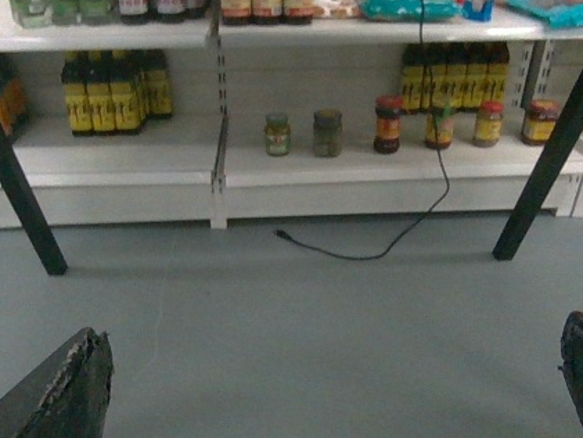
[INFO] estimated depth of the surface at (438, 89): 163.4 centimeters
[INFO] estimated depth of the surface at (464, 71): 161.8 centimeters
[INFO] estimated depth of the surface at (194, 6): 134.8 centimeters
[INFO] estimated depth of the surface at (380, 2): 126.3 centimeters
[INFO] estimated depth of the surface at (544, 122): 143.7 centimeters
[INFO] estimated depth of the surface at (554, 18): 126.2 centimeters
